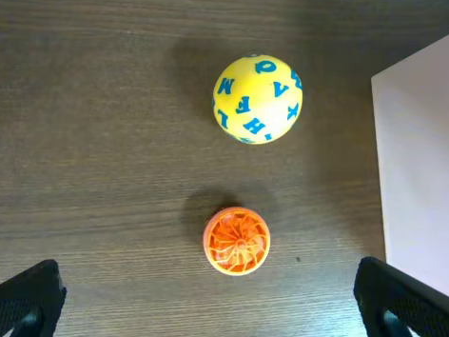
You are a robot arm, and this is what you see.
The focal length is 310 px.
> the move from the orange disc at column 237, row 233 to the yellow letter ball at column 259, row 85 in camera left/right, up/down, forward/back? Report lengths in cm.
1.2 centimetres right, then 10.4 centimetres up, then 2.9 centimetres back.
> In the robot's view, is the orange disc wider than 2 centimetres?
Yep.
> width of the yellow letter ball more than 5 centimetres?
Yep.
